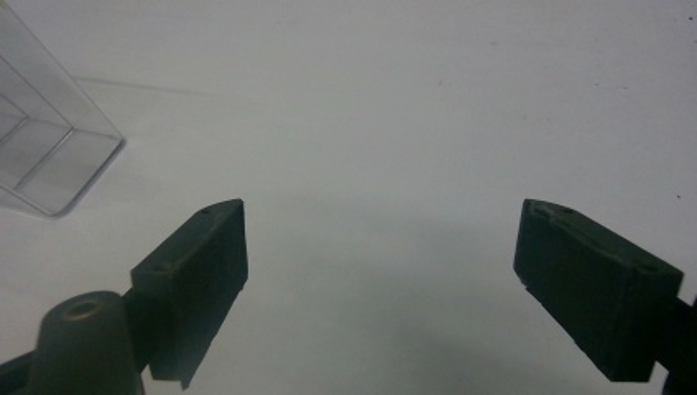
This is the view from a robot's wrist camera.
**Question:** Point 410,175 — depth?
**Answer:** Point 410,175 sits about 17.5 cm away.

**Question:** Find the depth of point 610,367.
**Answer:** The depth is 6.8 cm.

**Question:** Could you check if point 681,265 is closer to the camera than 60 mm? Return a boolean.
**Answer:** False

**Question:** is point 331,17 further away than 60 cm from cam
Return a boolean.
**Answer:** False

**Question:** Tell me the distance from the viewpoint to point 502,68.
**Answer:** It's about 21.1 cm away.

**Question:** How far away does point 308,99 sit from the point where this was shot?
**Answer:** It's about 21.3 cm away.

